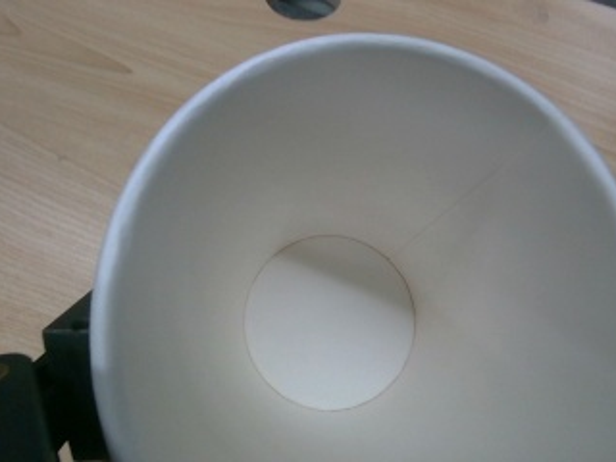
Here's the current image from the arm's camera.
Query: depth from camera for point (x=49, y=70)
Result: Depth: 24 cm.
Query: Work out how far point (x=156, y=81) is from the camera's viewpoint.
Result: The camera is 24 cm from point (x=156, y=81).
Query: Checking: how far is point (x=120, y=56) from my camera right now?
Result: 25 cm, roughly.
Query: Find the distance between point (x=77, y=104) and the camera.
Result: Maybe 23 cm.
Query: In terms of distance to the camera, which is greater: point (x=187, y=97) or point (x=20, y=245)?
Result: That's point (x=187, y=97).
